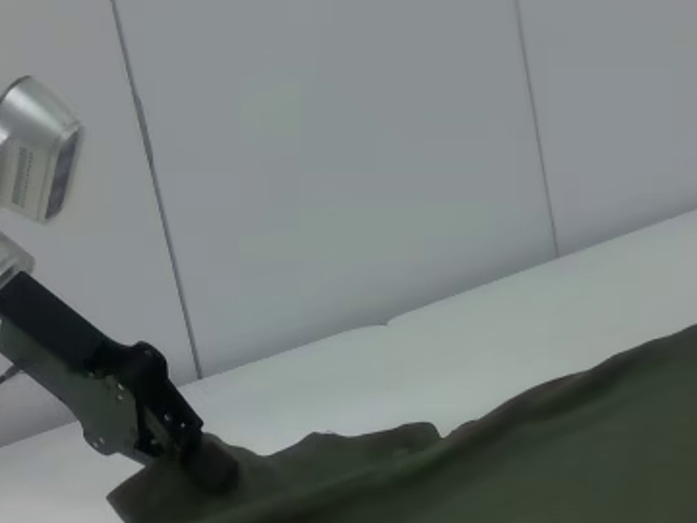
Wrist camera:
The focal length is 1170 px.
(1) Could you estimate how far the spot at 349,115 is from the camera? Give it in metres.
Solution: approximately 1.046 metres
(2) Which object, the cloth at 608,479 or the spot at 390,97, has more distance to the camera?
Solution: the spot at 390,97
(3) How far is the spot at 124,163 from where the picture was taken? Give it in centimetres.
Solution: approximately 94.5 centimetres
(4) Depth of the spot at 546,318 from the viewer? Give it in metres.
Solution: approximately 0.923 metres
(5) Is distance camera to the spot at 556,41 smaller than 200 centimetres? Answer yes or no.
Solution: yes
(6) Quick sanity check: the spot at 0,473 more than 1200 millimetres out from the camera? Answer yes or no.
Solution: no
